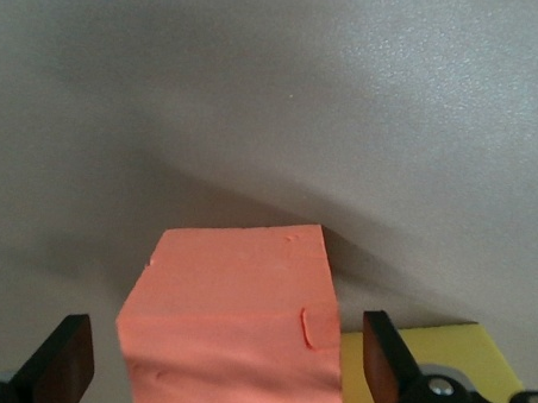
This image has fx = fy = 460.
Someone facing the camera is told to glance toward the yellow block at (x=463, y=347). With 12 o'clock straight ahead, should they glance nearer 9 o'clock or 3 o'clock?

9 o'clock

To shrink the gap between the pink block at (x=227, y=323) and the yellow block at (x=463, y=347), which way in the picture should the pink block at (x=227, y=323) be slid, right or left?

right

